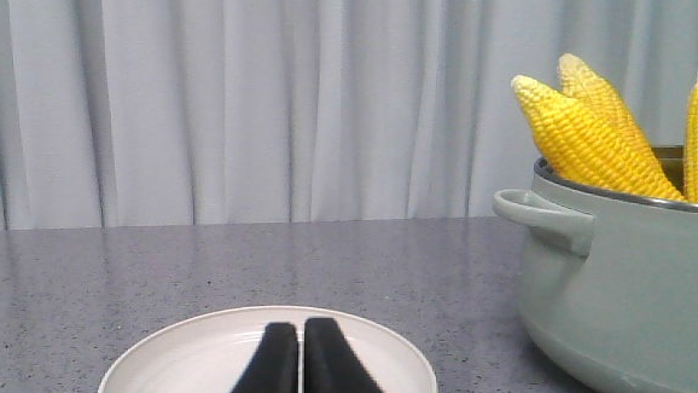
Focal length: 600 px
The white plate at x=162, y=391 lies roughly 11.2 inches from the fingertips.
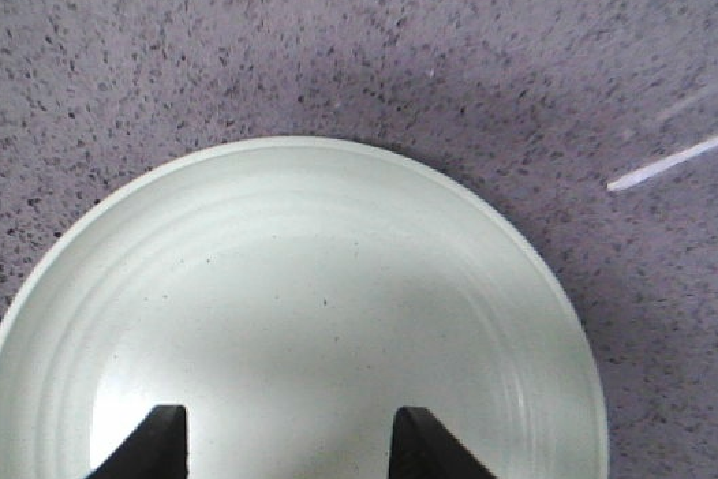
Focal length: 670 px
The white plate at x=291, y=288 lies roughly 5.0 inches from the fingertips.
